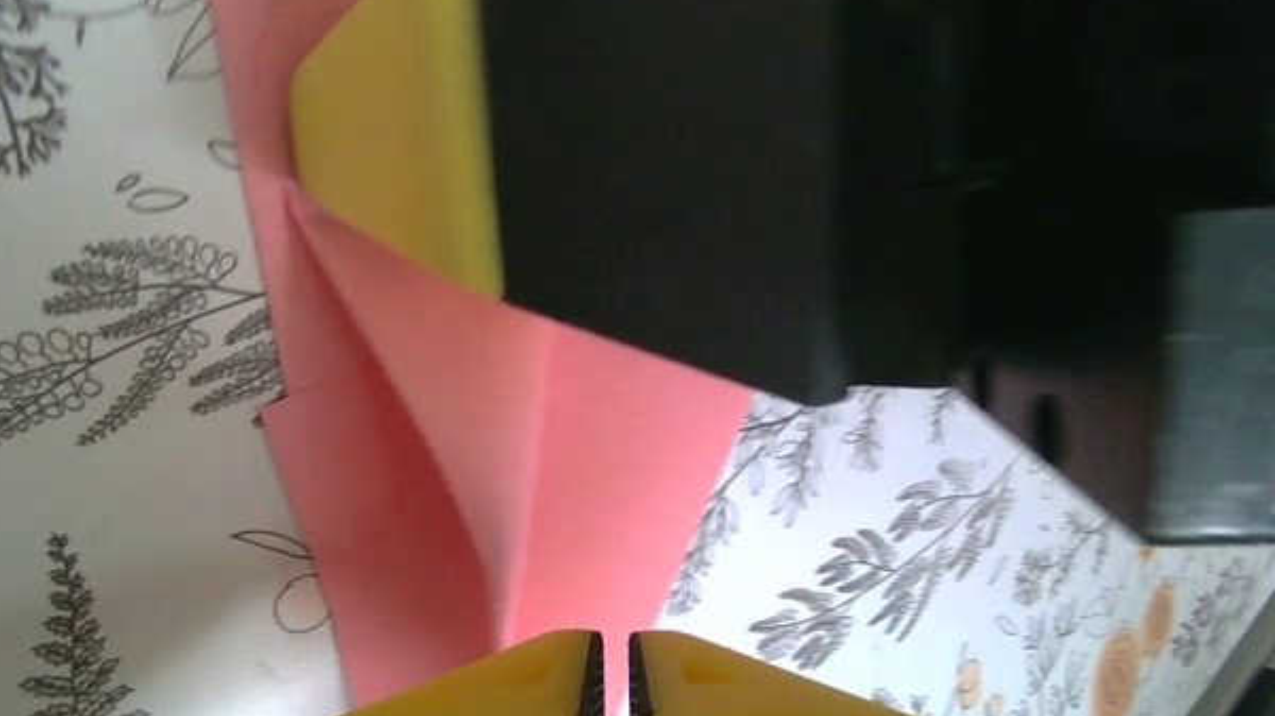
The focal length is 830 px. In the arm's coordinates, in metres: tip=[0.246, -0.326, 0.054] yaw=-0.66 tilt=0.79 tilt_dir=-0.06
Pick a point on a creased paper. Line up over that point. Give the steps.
Creased paper: pixel (555, 468)
Going straight down, the gripper lands at: (456, 589)
Offset right in the image ≈ 0.019 m
Offset up in the image ≈ 0.016 m
Image right, in the arm's axes = (cos(yaw), sin(yaw)) = (cos(-0.66), sin(-0.66)) = (0.790, -0.613)
Image up, in the arm's axes = (-sin(yaw), cos(yaw)) = (0.613, 0.790)
Move = offset right × image right + offset up × image up = 0.019 × (0.790, -0.613) + 0.016 × (0.613, 0.790) = (0.025, 0.001) m
Goal = tip + move = (0.246, -0.326) + (0.025, 0.001) = (0.271, -0.325) m
Distance to move = √(0.025² + 0.001²) = 0.025 m
Already lined up (within 0.02 m)? 0.025 ≥ 0.02, so no
